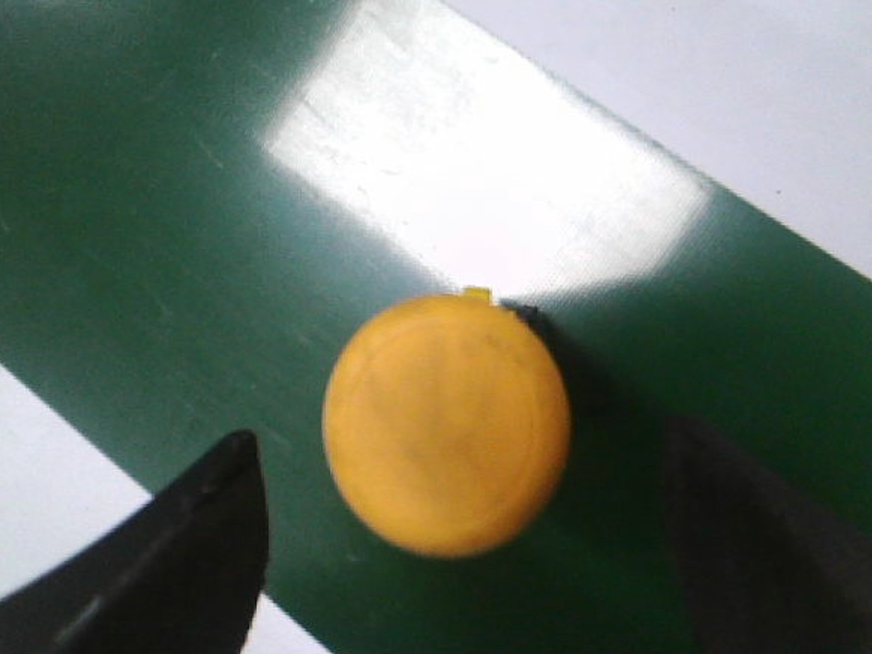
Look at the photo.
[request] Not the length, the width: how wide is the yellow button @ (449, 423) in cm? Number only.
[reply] 4.0
